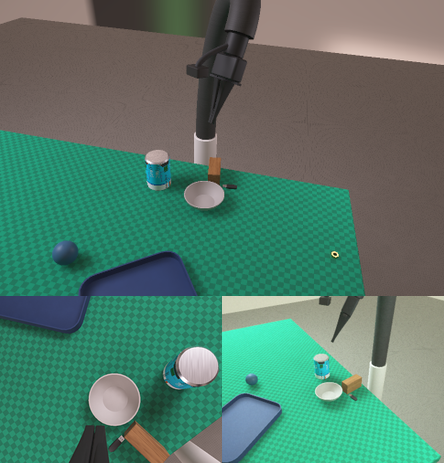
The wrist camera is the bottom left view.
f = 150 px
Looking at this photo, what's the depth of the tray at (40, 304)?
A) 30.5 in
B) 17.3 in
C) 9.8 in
B)
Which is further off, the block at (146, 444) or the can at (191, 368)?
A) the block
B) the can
A)
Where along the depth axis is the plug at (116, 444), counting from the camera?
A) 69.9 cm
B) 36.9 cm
B)
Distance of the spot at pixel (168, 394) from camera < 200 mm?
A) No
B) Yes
A)
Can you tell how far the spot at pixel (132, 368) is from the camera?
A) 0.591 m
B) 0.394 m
B)
